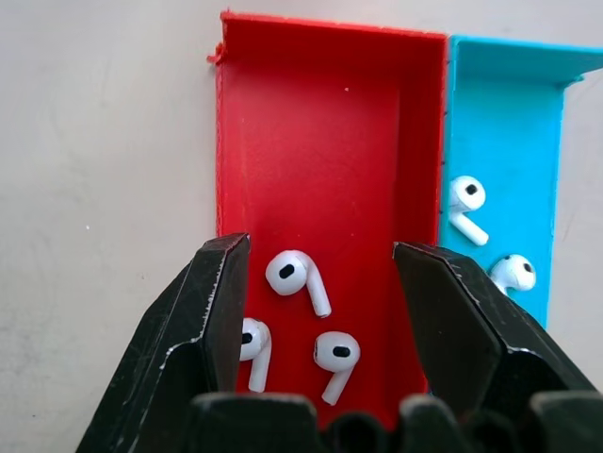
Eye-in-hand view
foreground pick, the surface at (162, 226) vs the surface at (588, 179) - The surface at (162, 226)
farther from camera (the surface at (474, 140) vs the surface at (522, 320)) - The surface at (474, 140)
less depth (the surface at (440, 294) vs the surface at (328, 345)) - The surface at (440, 294)
